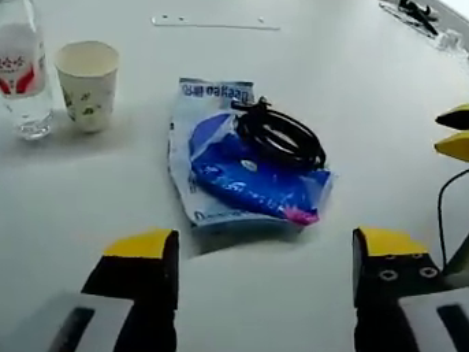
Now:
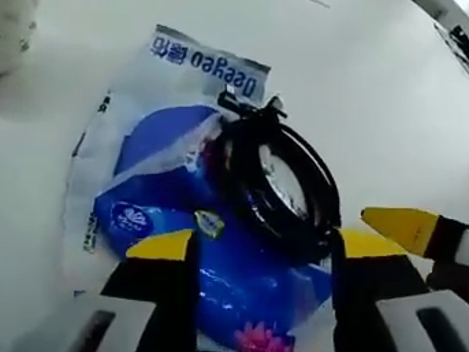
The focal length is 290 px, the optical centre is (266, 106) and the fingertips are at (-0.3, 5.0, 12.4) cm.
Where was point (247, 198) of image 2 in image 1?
[265, 146]
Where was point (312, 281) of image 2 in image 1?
[315, 180]
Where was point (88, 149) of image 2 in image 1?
[174, 148]
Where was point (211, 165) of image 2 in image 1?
[239, 136]
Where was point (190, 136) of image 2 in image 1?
[226, 123]
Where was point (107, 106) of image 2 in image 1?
[173, 126]
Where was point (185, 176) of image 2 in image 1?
[228, 143]
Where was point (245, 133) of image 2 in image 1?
[251, 119]
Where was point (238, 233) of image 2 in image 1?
[265, 165]
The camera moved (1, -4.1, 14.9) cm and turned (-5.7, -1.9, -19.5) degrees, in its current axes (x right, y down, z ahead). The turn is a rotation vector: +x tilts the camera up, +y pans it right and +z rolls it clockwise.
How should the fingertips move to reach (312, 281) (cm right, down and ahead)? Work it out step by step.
Same point in image 1: (315, 180)
Lens distortion: too large to triangulate
Depth ≈ 14.4 cm
Right of the camera ≈ 2.7 cm
Down from the camera ≈ 10.1 cm
From the fingertips = (right, down, depth) − fingertips = (2.7, 10.1, 14.4) − (-0.3, 5.0, 12.4) = (3.0, 5.1, 2.0) cm
Would the fingertips close on that exact spot? no
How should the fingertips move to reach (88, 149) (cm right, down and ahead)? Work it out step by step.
Same point in image 1: (174, 148)
Lens distortion: too large to triangulate
Depth ≈ 13.7 cm
Right of the camera ≈ -9.8 cm
Down from the camera ≈ 2.4 cm
From the fingertips = (right, down, depth) − fingertips = (-9.8, 2.4, 13.7) − (-0.3, 5.0, 12.4) = (-9.5, -2.6, 1.3) cm
Would the fingertips close on that exact spot? no
